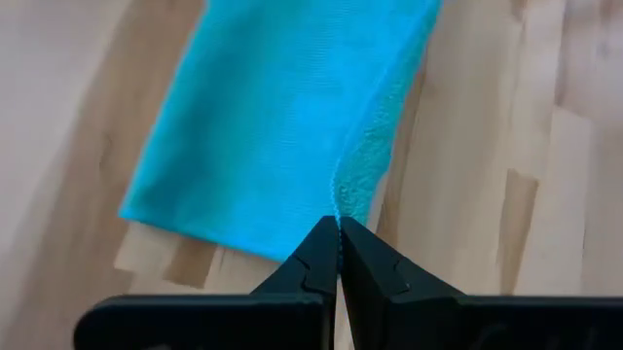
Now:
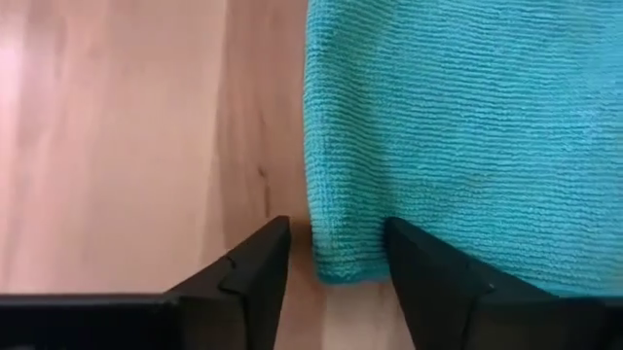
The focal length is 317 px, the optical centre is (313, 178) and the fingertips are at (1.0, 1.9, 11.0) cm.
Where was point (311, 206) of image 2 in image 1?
[136, 170]
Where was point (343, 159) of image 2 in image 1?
[173, 146]
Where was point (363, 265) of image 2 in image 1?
[155, 216]
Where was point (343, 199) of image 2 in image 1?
[160, 171]
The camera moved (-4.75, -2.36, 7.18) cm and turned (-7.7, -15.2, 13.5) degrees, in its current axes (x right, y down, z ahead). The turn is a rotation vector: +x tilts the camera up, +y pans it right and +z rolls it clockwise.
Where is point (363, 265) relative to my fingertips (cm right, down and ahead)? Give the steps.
Same point in image 1: (155, 216)
Lens distortion: small
Without the rotation = (155, 216) rotated by (7.7, 15.2, -13.5) degrees = (257, 195)
Shift in x = 257 - 363 = -106 px
Pixels from centre = 257 - 313 = -56 px
Depth = (focal length × move right - pixels from centre × move ahead) / shift = (317 × (-4.75) - (-56) × 7.18) / (-106) = (-1505.75 - (-402.08)) / (-106) = -1103.67 / (-106) = 10.4 cm
Right of the camera = (x - centre x) × depth / focal length = (363 - 313) × 10.4 / 317 = 1.6 cm
Down from the camera = (y - centre y) × depth / focal length = (265 - 178) × 10.4 / 317 = 2.9 cm
Offset = (right, down, depth) - fingertips = (1.6, 2.9, 10.4) - (1.0, 1.9, 11.0) = (0.6, 1.0, -0.6) cm
Is that point where the fingertips would close? yes
